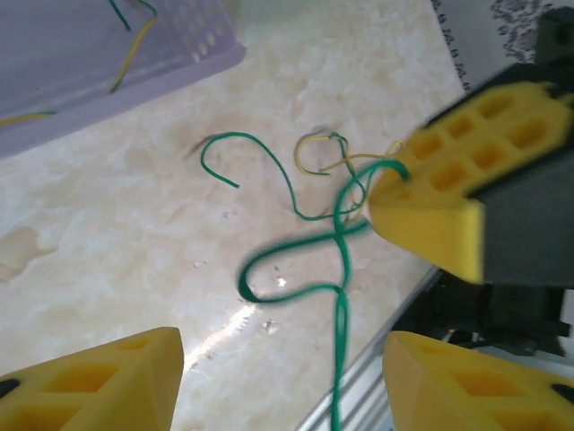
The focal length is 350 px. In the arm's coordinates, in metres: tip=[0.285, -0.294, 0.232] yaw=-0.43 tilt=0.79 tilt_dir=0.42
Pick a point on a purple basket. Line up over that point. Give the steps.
Purple basket: pixel (65, 48)
Going straight down, the gripper lands at: (128, 287)
Error right in the image ≈ -0.054 m
Error up in the image ≈ 0.175 m
Image right, in the arm's axes = (cos(yaw), sin(yaw)) = (cos(-0.43), sin(-0.43)) = (0.909, -0.417)
Image up, in the arm's axes = (-sin(yaw), cos(yaw)) = (0.417, 0.909)
Move = error right × image right + error up × image up = -0.054 × (0.909, -0.417) + 0.175 × (0.417, 0.909) = (0.024, 0.182) m
Target = tip + move = (0.285, -0.294) + (0.024, 0.182) = (0.309, -0.112) m
Length of the move = √(0.024² + 0.182²) = 0.184 m
Already lined up (within 0.02 m)? 0.184 ≥ 0.02, so no
